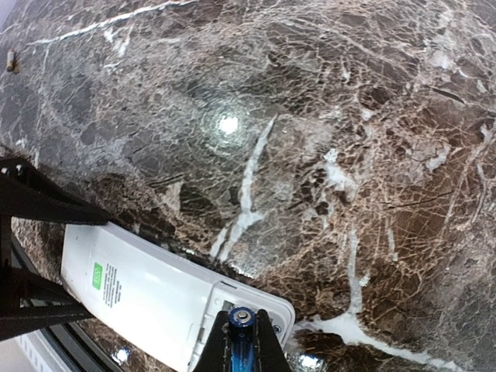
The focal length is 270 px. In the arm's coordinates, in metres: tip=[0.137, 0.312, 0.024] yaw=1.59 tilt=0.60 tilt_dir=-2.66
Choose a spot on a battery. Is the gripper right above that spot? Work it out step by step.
Battery: at (242, 317)
Spot straight below the gripper: (241, 321)
Gap right in the picture ≈ 0.002 m
Gap up in the picture ≈ 0.005 m
Picture right, in the arm's axes = (cos(yaw), sin(yaw)) = (cos(1.59), sin(1.59)) = (-0.019, 1.000)
Picture up, in the arm's axes = (-sin(yaw), cos(yaw)) = (-1.000, -0.019)
Move = gap right × picture right + gap up × picture up = 0.002 × (-0.019, 1.000) + 0.005 × (-1.000, -0.019) = (-0.005, 0.002) m
Goal = tip + move = (0.137, 0.312) + (-0.005, 0.002) = (0.132, 0.314) m
Length of the move = √((-0.005)² + 0.002²) = 0.005 m
Lined up (within 0.02 m)? 0.005 < 0.02, so yes
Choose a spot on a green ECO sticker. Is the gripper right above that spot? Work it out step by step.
Green ECO sticker: at (98, 270)
Spot straight below the gripper: (241, 321)
Gap right in the picture ≈ -0.082 m
Gap up in the picture ≈ 0.010 m
Picture right, in the arm's axes = (cos(yaw), sin(yaw)) = (cos(1.59), sin(1.59)) = (-0.019, 1.000)
Picture up, in the arm's axes = (-sin(yaw), cos(yaw)) = (-1.000, -0.019)
Move = gap right × picture right + gap up × picture up = -0.082 × (-0.019, 1.000) + 0.010 × (-1.000, -0.019) = (-0.008, -0.082) m
Goal = tip + move = (0.137, 0.312) + (-0.008, -0.082) = (0.129, 0.230) m
Length of the move = √((-0.008)² + (-0.082)²) = 0.082 m
Lined up (within 0.02 m)? 0.082 ≥ 0.02, so no
